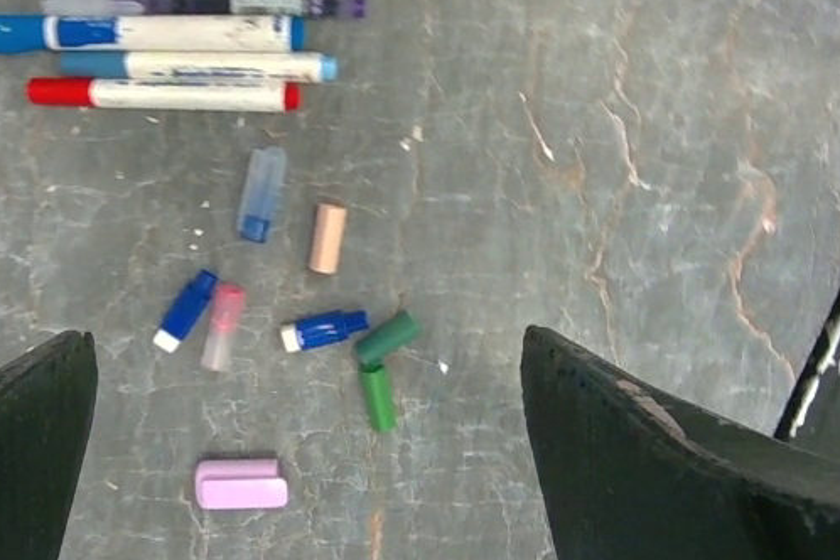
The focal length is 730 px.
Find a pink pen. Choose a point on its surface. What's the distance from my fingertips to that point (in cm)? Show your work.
Where the fingertips would meet: at (305, 345), depth ≈ 14.9 cm
Pink pen: at (226, 311), depth ≈ 33.4 cm
Forward = object depth − fingertip depth = 33.4 − 14.9 = 18.5 cm
Right of the fingertips ≈ -3.8 cm
Down from the fingertips ≈ 0.8 cm
Distance = √(forward² + right² + down²) = √(18.5² + (-3.8)² + 0.8²) = 18.9 cm
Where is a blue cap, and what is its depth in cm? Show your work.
Pixel: (81, 64)
Edges: (59, 64), (125, 64)
Apparent span = 125 − 59 = 66 px
Actual span ≈ 3.0 cm
Distance from the camera = focal length × actual span ÷ apparent span = 730 × 3.0 ÷ 66 = 33.2 cm
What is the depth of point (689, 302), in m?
0.34
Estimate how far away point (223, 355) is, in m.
0.34
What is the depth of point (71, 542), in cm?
36.9
